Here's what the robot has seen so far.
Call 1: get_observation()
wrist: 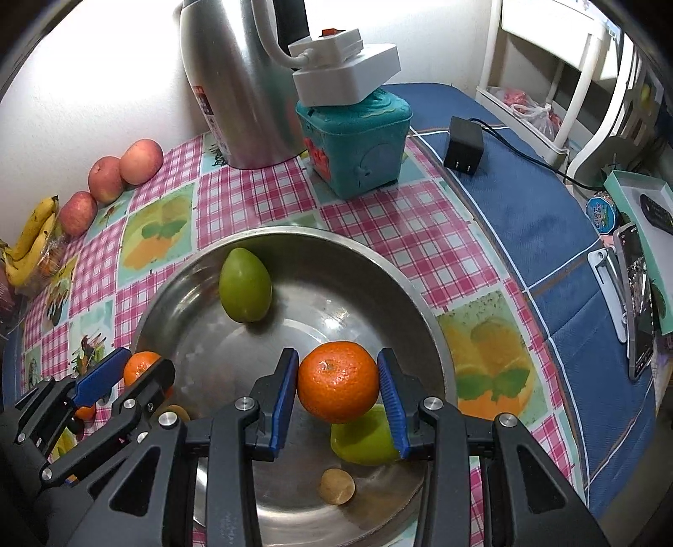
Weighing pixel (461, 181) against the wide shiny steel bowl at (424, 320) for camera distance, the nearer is the wide shiny steel bowl at (424, 320).
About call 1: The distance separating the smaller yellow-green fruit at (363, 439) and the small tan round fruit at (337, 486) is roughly 4 centimetres.
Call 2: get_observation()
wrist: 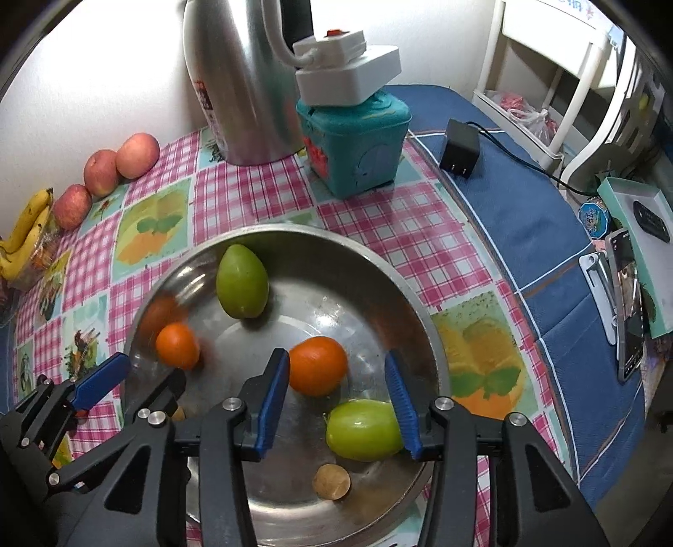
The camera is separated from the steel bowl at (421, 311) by 15 centimetres.
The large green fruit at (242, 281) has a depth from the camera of 17 centimetres.
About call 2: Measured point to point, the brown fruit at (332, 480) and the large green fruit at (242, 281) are 14 centimetres apart.
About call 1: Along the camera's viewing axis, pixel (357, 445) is 12 centimetres out.
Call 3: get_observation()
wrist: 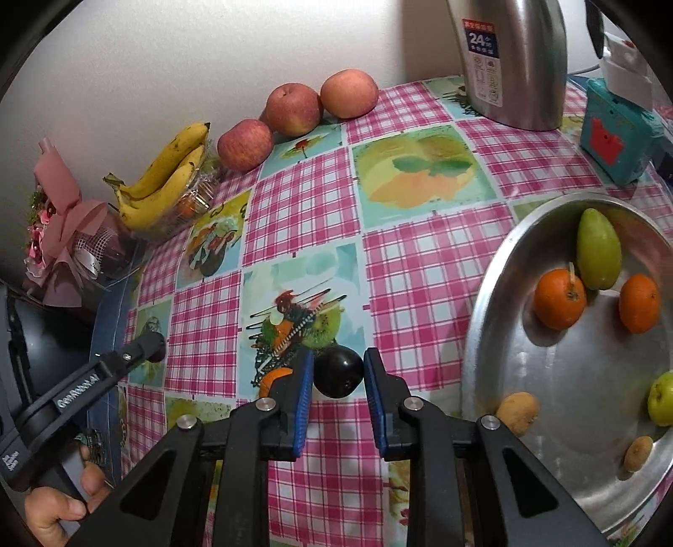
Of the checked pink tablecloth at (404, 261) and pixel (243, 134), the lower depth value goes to the checked pink tablecloth at (404, 261).
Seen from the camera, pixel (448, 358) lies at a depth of 15 centimetres.
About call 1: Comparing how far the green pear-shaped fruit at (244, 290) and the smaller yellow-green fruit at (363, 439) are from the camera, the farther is the green pear-shaped fruit.
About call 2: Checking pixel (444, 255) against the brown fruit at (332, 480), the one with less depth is the brown fruit at (332, 480).
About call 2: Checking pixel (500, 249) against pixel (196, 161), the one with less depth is pixel (500, 249).
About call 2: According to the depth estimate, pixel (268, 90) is 19 centimetres from the camera.
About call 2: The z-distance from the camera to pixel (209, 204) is 24 centimetres.
